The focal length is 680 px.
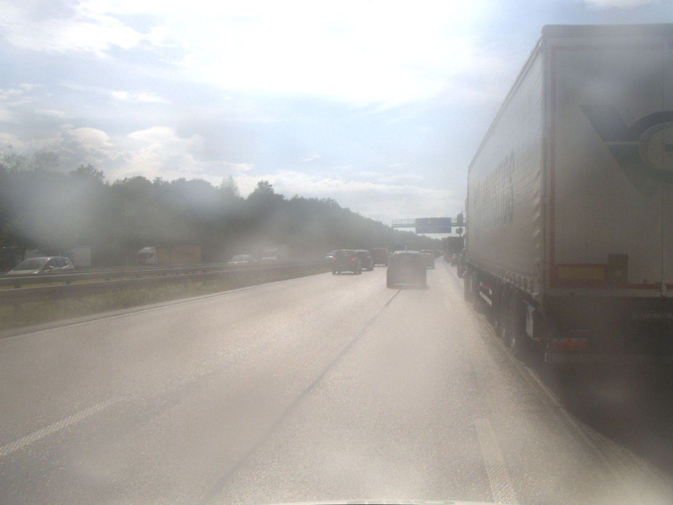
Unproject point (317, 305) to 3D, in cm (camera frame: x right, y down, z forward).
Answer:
(-52, 142, 1903)

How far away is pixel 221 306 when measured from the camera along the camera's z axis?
706 inches

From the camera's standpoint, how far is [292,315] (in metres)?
16.8

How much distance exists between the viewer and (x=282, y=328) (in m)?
13.6

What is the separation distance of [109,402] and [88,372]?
76.9 inches

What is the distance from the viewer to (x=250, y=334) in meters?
12.7

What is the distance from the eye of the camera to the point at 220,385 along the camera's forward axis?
301 inches

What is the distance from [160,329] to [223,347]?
2.63 meters

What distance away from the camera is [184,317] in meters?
15.8

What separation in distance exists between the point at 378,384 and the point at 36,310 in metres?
9.84

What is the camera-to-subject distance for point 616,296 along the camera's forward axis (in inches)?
280

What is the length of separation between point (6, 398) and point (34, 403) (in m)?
0.46

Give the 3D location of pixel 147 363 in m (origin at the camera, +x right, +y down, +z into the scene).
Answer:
(-2.53, 1.42, 9.24)

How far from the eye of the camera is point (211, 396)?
712 cm

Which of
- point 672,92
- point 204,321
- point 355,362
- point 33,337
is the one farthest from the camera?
point 204,321

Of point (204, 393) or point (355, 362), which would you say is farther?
point (355, 362)

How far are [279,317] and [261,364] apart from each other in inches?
259

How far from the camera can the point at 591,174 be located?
7.03 m

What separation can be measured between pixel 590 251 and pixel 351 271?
39.6 metres

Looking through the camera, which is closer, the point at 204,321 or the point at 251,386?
the point at 251,386

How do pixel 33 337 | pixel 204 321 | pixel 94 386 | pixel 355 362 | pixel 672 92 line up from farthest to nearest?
1. pixel 204 321
2. pixel 33 337
3. pixel 355 362
4. pixel 94 386
5. pixel 672 92

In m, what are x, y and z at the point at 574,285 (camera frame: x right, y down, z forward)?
(2.49, 0.33, 7.01)

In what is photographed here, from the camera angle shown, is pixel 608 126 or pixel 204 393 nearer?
pixel 608 126
